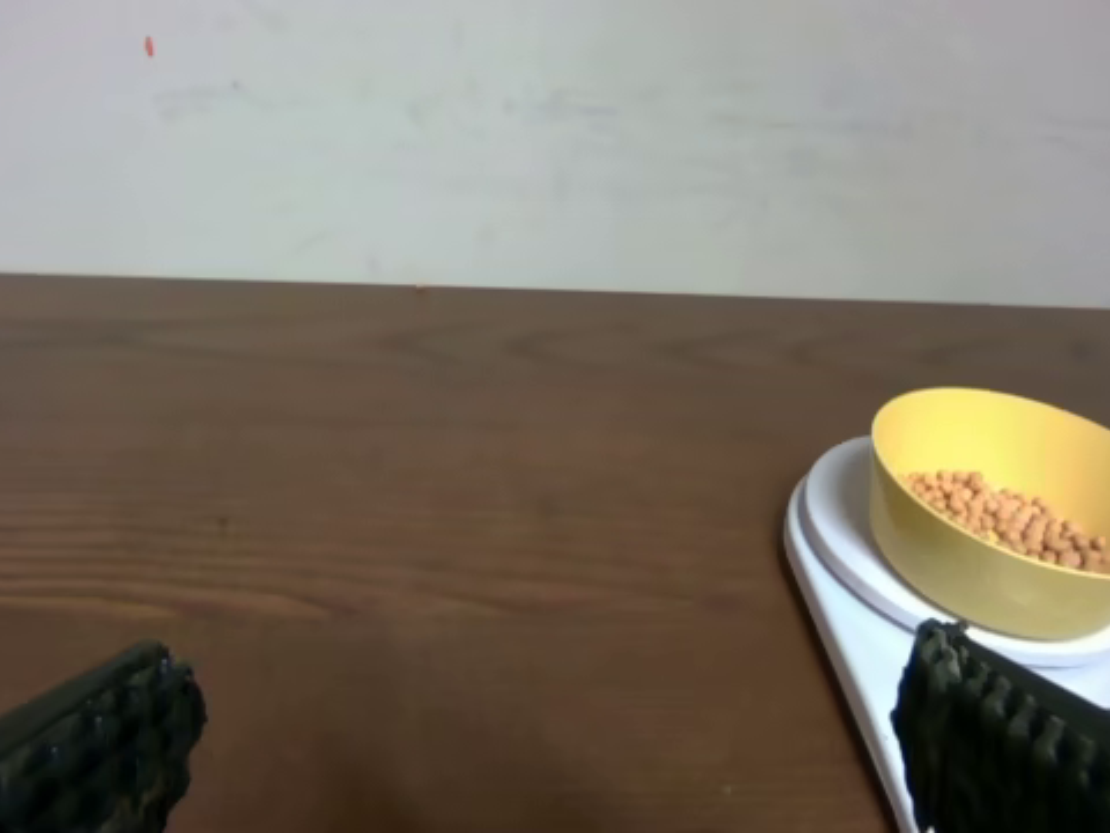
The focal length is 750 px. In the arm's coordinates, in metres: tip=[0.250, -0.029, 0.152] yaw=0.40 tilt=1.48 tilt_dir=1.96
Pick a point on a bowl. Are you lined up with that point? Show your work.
Bowl: at (1041, 452)
Where the gripper would land if lowered vertically: below the image
Offset right in the image ≈ 0.230 m
Offset up in the image ≈ 0.214 m
Image right, in the arm's axes = (cos(yaw), sin(yaw)) = (cos(0.40), sin(0.40)) = (0.921, 0.389)
Image up, in the arm's axes = (-sin(yaw), cos(yaw)) = (-0.389, 0.921)
Move = offset right * image right + offset up * image up = 0.230 * (0.921, 0.389) + 0.214 * (-0.389, 0.921) = (0.129, 0.287) m
Target = tip + move = (0.250, -0.029) + (0.129, 0.287) = (0.379, 0.258) m
Length of the move = sqrt(0.129^2 + 0.287^2) = 0.315 m
Lined up (within 0.02 m)? 0.315 >= 0.02, so no
